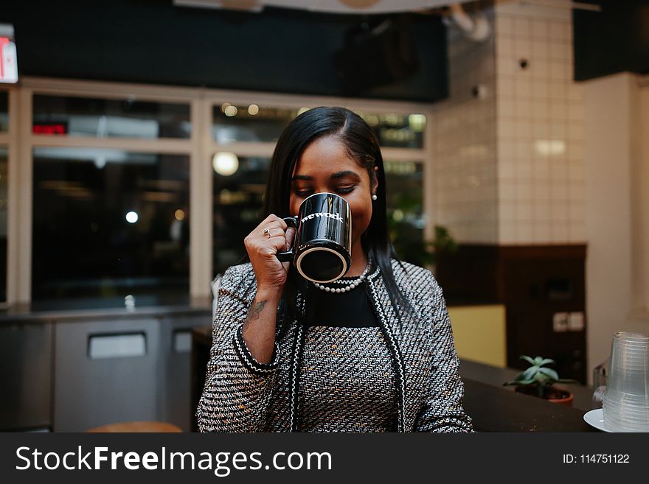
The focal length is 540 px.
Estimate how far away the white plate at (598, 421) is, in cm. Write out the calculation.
Edges: (597, 408), (607, 432)
Actual span ≈ 4.5 cm
Span in pixels = √((607 − 597)² + (432 − 408)²) = 26 px
Distance = focal length × actual span / span in pixels = 540 × 4.5 / 26 = 93.5 cm
